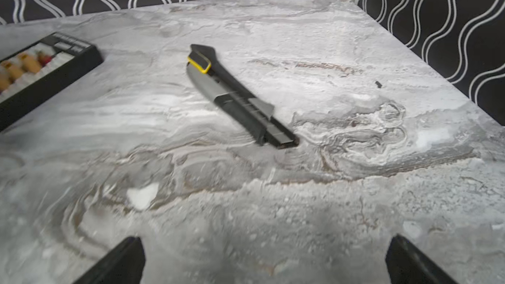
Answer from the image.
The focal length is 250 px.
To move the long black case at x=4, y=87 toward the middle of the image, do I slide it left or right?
right
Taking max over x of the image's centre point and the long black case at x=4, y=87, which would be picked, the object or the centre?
the centre
